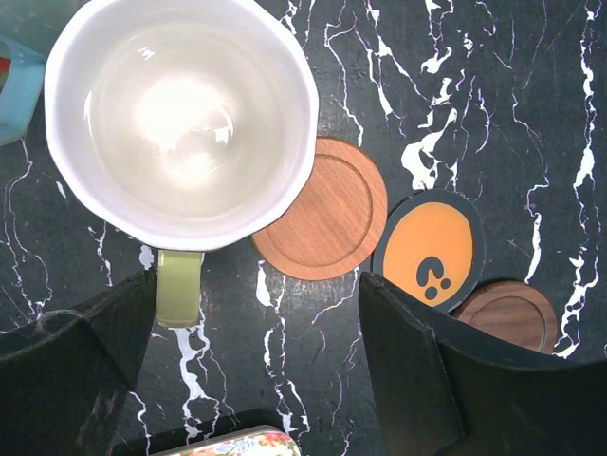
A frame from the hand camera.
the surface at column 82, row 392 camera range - 9cm
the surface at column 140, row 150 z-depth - 13cm
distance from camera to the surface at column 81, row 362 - 9cm
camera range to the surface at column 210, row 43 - 13cm
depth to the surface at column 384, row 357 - 12cm
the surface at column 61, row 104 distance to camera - 11cm
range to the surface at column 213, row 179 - 14cm
